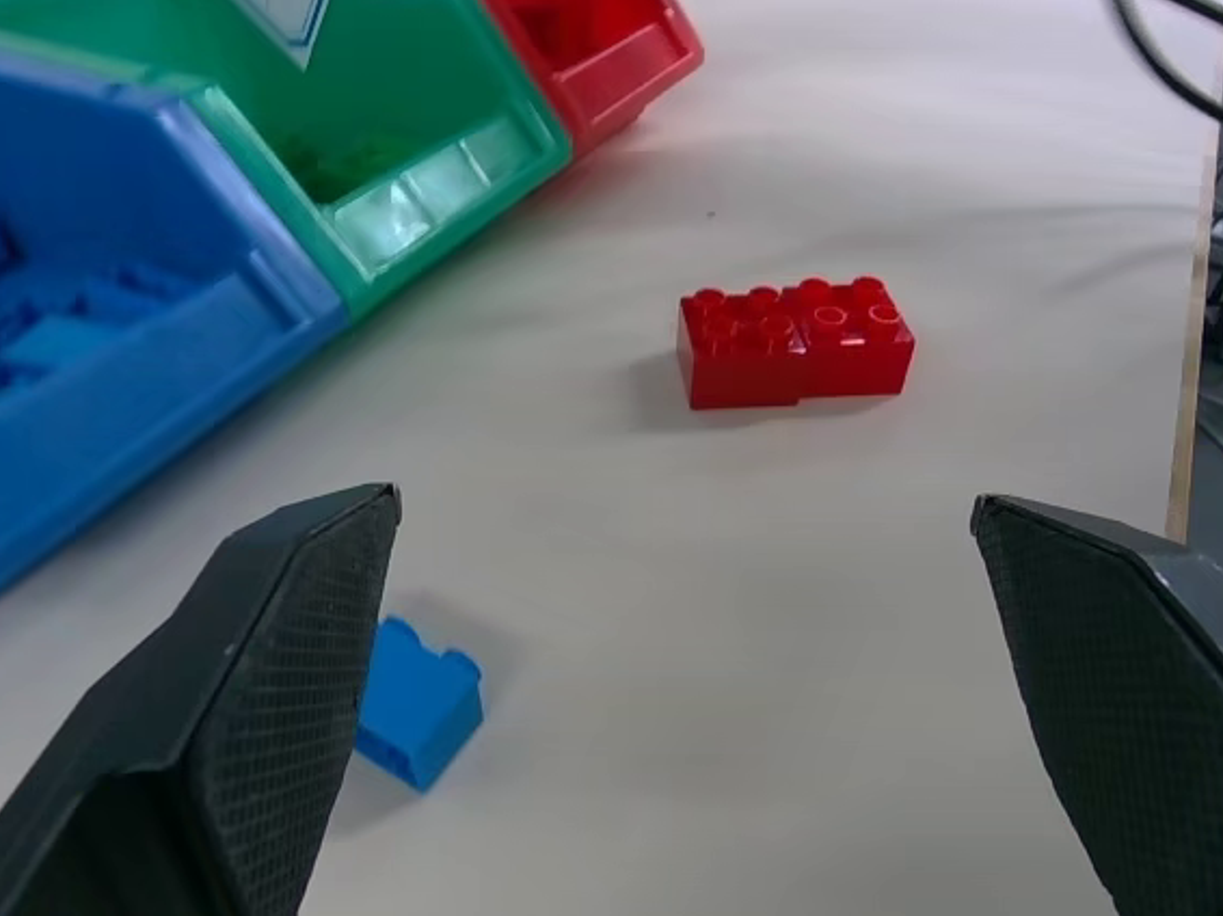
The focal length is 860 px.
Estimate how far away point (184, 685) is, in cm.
6.0
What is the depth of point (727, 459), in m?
0.230
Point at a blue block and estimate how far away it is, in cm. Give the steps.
Location: (420, 709)
Edge pixels: (380, 766), (442, 652)
Apparent size = √((442 - 380)² + (766 - 652)²) = 130 px
Actual size ≈ 2.4 cm
Depth = focal length × actual size / apparent size = 860 × 2.4 / 130 = 15.9 cm
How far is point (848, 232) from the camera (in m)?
0.319
